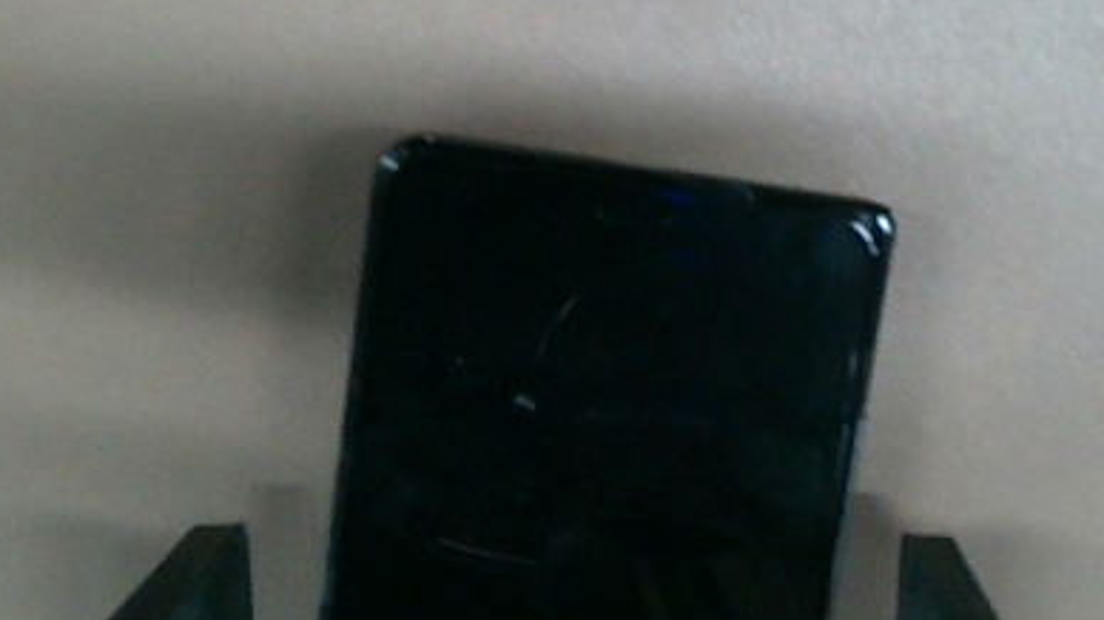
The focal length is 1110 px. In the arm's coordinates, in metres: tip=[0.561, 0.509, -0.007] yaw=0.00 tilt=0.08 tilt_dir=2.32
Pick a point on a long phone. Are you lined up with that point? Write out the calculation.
Long phone: at (593, 490)
Spot straight below the gripper: (583, 555)
Offset right in the picture ≈ 0.002 m
Offset up in the picture ≈ 0.014 m
Picture right, in the arm's axes = (cos(yaw), sin(yaw)) = (cos(0.00), sin(0.00)) = (1.000, 0.000)
Picture up, in the arm's axes = (-sin(yaw), cos(yaw)) = (0.000, 1.000)
Move = offset right · picture right + offset up · picture up = 0.002 · (1.000, 0.000) + 0.014 · (0.000, 1.000) = (0.002, 0.014) m
Goal = tip + move = (0.561, 0.509) + (0.002, 0.014) = (0.563, 0.523) m
Distance to move = √(0.002² + 0.014²) = 0.014 m
Lined up (within 0.02 m)? 0.014 < 0.02, so yes
